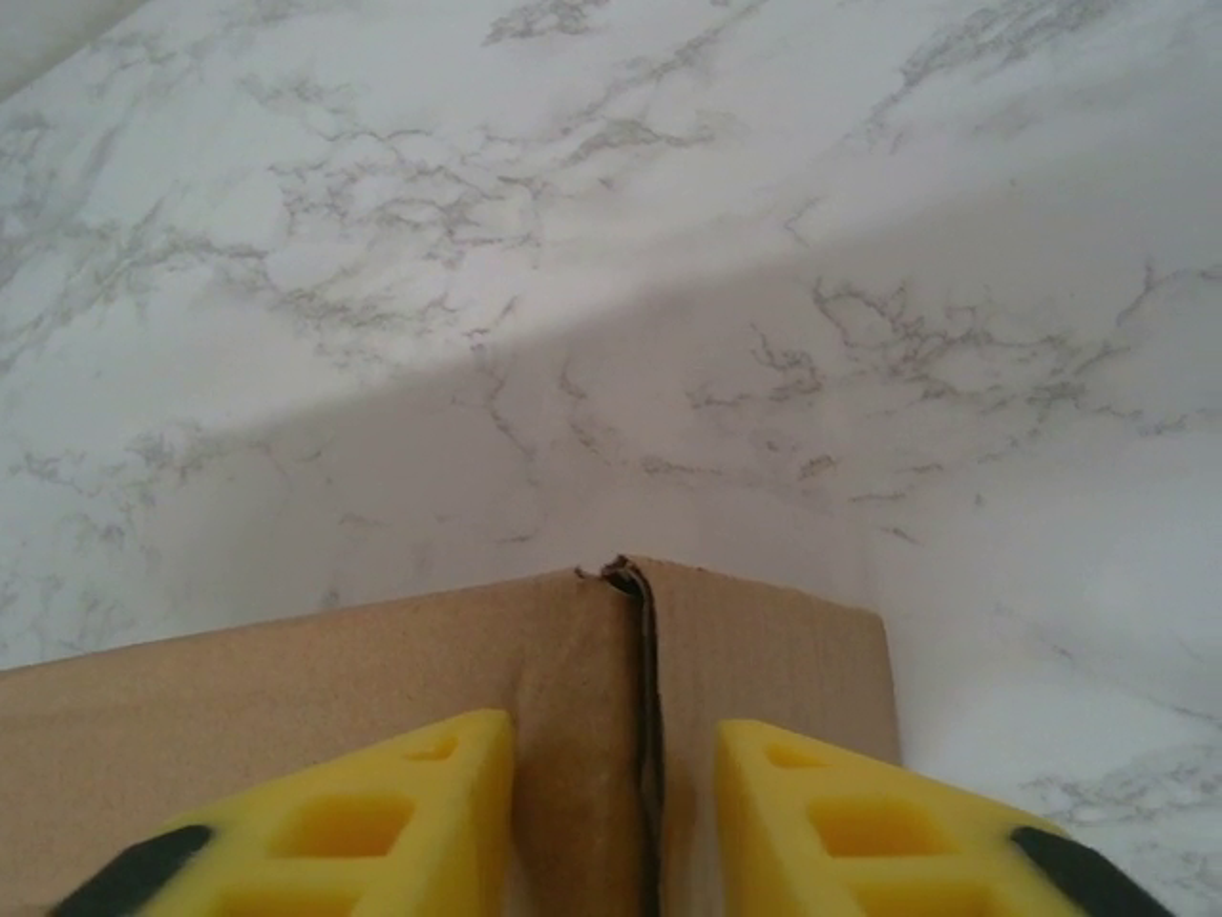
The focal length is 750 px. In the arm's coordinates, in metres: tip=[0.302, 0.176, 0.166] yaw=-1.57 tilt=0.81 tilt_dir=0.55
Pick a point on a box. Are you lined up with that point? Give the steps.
Box: pixel (617, 667)
Where the gripper would land if lowered vertically: (615, 754)
Gap right in the picture ≈ 0.002 m
Gap up in the picture ≈ 0.011 m
Picture right, in the arm's axes = (cos(yaw), sin(yaw)) = (cos(-1.57), sin(-1.57)) = (0.001, -1.000)
Picture up, in the arm's axes = (-sin(yaw), cos(yaw)) = (1.000, 0.001)
Move = gap right × picture right + gap up × picture up = 0.002 × (0.001, -1.000) + 0.011 × (1.000, 0.001) = (0.011, -0.002) m
Goal = tip + move = (0.302, 0.176) + (0.011, -0.002) = (0.313, 0.174) m
Length of the move = √(0.011² + (-0.002)²) = 0.011 m
Lined up (within 0.02 m)? 0.011 < 0.02, so yes
